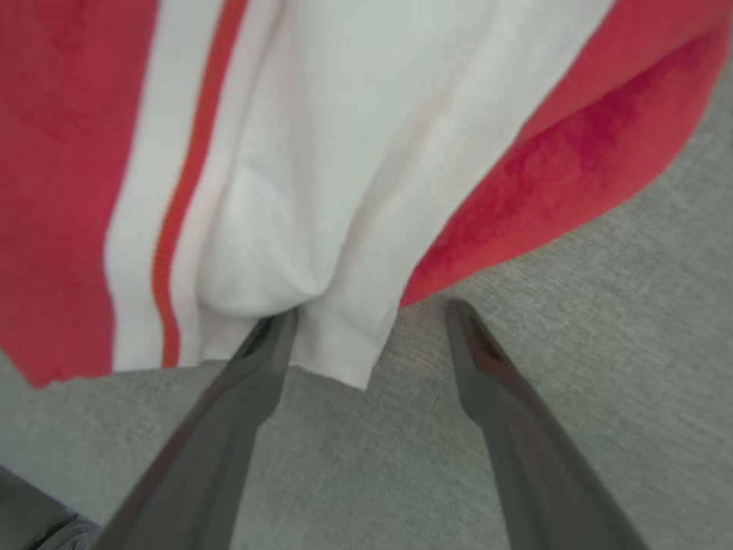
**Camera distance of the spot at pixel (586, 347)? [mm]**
106 millimetres

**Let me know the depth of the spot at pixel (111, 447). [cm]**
12.5 centimetres

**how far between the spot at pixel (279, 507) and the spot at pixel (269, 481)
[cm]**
1.0 centimetres

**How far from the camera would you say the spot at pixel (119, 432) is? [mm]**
123 millimetres

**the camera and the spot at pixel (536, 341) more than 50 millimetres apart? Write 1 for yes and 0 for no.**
1

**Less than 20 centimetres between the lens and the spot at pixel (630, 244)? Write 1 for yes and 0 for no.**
1

